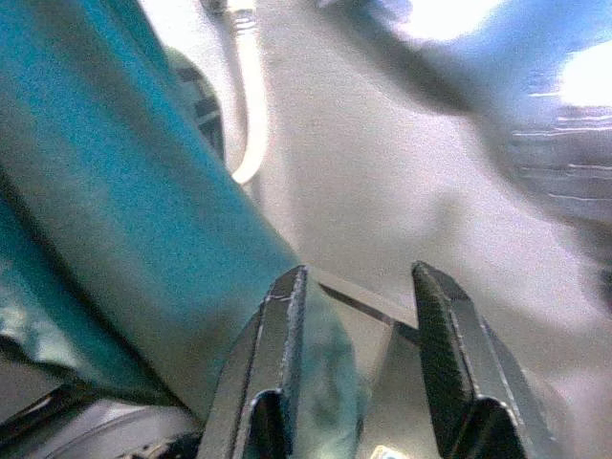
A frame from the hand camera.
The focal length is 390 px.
Between pixel [469, 432] and pixel [227, 82], the nearer to the camera turns out to be pixel [469, 432].
Measured from the camera, the farther of pixel [443, 287] and pixel [481, 417] is pixel [443, 287].
The vector from pixel [227, 82] to pixel [469, 371] has a length of 63.4 centimetres.
In this image, the depth of pixel [469, 371] is roughly 7.1 centimetres.
The camera sees pixel [426, 295] at a depth of 9.5 centimetres.
The distance of pixel [481, 417] from pixel [452, 368] is about 1.0 centimetres.
Measured from the camera, pixel [452, 368] is 7.5 centimetres away.
The direct distance between pixel [469, 432] and pixel [443, 287] works out to 3.1 centimetres.
